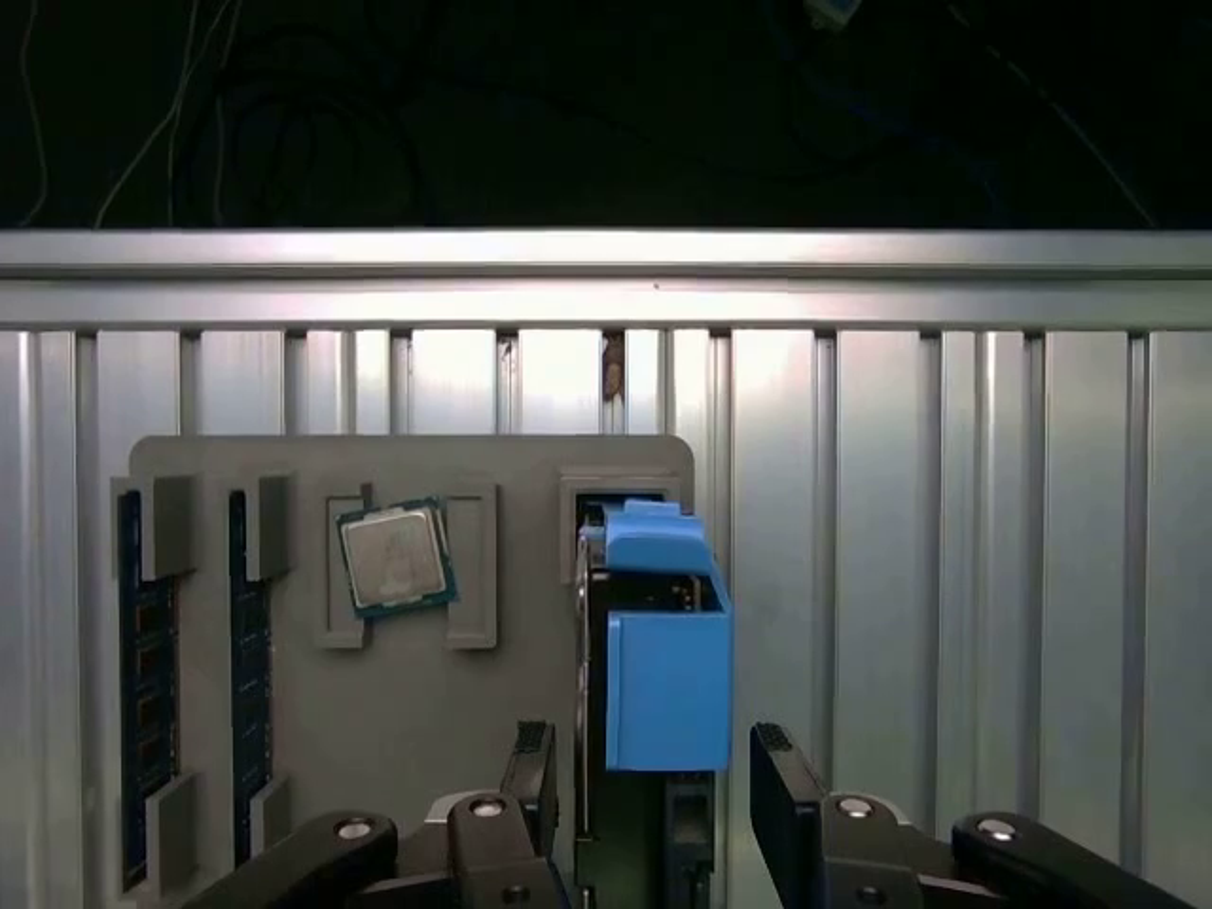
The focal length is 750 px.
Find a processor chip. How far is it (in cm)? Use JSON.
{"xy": [392, 548], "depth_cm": 26.1}
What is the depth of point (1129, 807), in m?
0.285
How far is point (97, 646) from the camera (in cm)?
28.2
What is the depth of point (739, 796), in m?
0.284
